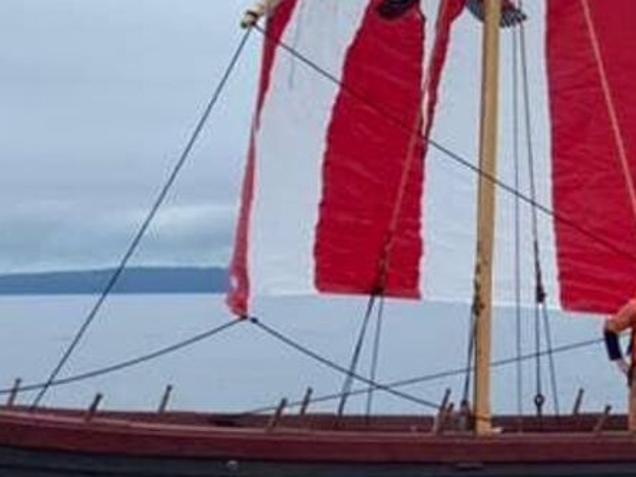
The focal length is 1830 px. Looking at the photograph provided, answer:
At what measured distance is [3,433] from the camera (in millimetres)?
17539

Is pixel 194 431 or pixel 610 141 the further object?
pixel 610 141

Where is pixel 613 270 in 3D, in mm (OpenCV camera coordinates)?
(3480, 370, 21328)

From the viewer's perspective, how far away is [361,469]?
18836 mm

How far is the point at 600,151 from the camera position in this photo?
21.2 metres

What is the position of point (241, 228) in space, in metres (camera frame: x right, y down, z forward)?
(-0.83, -0.12, 20.28)

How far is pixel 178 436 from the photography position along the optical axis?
1796 centimetres

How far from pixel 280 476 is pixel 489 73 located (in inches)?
193

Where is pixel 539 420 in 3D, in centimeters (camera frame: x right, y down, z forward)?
(280, 228, 2300)

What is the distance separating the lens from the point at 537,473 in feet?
63.9

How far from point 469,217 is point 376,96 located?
176 centimetres

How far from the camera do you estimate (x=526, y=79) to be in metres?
21.1

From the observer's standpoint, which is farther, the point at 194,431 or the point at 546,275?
the point at 546,275

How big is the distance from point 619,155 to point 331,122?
3528mm

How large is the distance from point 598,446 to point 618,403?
45.1m

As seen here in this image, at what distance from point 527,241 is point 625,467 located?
9.75 ft

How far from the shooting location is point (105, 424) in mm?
18109

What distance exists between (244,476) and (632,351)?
5250 mm

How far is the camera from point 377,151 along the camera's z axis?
20.4 m

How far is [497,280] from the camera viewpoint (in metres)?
21.1
